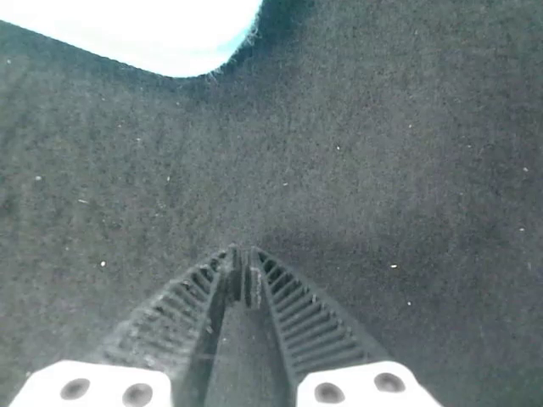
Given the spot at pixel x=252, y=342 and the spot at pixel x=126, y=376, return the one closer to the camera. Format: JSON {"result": "spot at pixel x=126, y=376"}
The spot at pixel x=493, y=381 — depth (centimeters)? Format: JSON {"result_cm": 13.7}
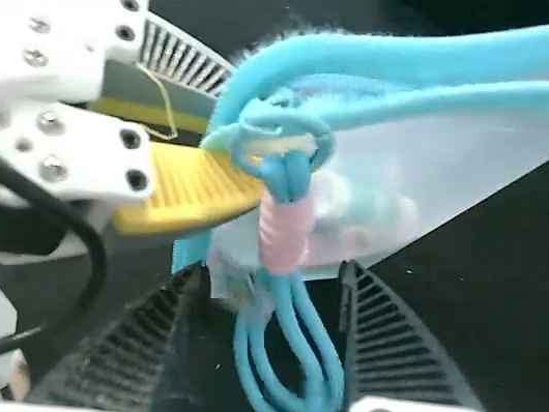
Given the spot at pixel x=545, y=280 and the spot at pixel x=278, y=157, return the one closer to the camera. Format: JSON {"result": "spot at pixel x=278, y=157"}
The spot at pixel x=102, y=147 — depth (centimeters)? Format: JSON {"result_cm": 10.6}
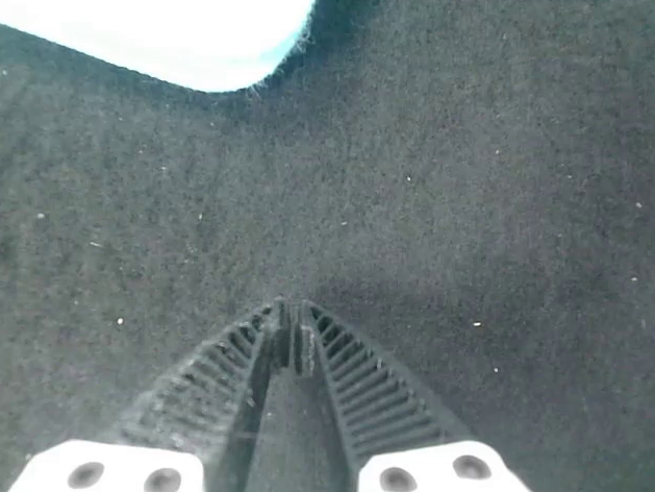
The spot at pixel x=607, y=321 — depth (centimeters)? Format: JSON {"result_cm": 14.1}
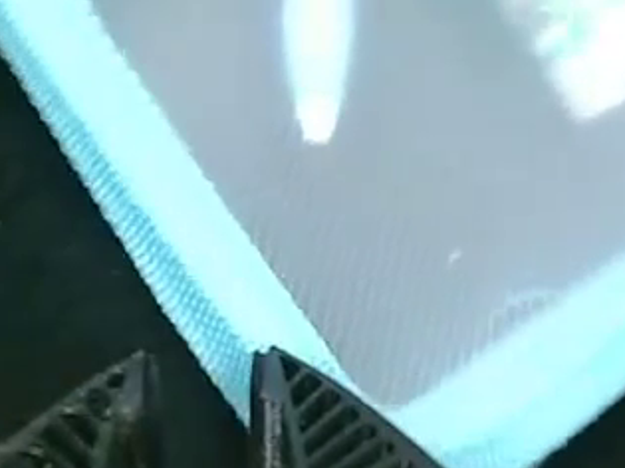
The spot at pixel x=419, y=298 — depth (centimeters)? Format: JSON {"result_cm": 15.6}
